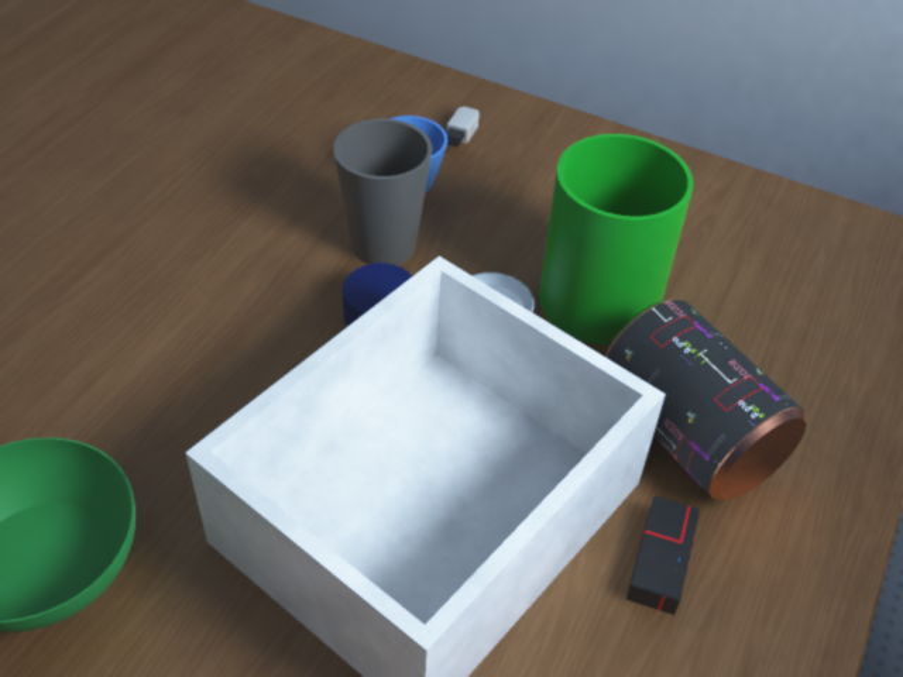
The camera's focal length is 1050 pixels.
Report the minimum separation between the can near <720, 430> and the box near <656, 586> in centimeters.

1.0 cm

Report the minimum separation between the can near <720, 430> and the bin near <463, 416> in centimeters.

1.5 cm

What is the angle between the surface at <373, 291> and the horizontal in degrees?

0 degrees

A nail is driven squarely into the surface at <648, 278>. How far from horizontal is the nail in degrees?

0 degrees

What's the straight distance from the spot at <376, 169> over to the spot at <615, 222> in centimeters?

20.2 cm

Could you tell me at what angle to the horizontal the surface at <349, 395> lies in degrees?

90 degrees

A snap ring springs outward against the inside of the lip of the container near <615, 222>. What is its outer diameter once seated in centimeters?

8.0 cm

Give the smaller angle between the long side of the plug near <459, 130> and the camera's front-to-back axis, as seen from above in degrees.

19 degrees

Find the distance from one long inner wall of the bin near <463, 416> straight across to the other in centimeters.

14.7 cm

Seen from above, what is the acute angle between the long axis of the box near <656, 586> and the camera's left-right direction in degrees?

71 degrees

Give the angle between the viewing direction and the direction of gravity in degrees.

43 degrees

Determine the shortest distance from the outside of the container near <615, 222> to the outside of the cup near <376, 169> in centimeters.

8.7 cm

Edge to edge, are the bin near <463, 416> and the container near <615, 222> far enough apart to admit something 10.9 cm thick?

no

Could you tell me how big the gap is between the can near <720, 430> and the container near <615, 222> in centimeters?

2.6 cm

